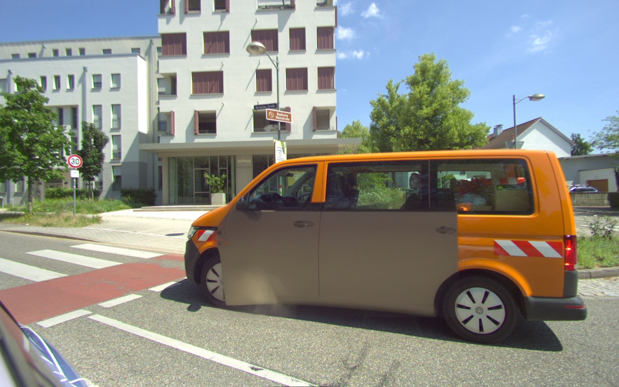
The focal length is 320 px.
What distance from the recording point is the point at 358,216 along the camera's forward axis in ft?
11.4

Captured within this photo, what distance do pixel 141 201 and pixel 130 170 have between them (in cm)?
612

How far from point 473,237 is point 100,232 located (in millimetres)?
12291

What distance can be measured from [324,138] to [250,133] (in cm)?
538

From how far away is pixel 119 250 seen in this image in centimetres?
826

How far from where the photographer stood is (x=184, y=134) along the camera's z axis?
927 inches

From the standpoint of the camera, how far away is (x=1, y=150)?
1476cm

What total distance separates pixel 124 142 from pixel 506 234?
33.8 meters

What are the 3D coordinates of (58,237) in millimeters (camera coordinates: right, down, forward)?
(-7908, 1398, 10333)

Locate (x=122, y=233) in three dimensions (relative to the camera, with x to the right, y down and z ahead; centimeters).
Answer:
(-629, 139, 1110)

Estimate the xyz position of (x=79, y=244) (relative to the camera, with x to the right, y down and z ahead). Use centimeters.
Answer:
(-643, 145, 916)

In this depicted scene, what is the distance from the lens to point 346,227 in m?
3.49

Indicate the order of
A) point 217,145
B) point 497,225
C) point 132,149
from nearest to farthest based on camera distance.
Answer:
point 497,225
point 217,145
point 132,149

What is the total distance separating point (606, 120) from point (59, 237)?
32.3 metres

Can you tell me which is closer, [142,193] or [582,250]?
[582,250]

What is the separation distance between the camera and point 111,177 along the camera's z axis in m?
30.5

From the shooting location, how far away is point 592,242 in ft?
9.39

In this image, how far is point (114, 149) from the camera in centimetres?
3071

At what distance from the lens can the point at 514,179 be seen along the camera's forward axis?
4.09 meters

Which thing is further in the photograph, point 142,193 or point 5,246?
point 142,193

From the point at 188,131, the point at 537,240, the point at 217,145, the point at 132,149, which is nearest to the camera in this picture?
the point at 537,240

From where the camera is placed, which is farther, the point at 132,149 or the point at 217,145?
the point at 132,149

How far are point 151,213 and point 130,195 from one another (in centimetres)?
795
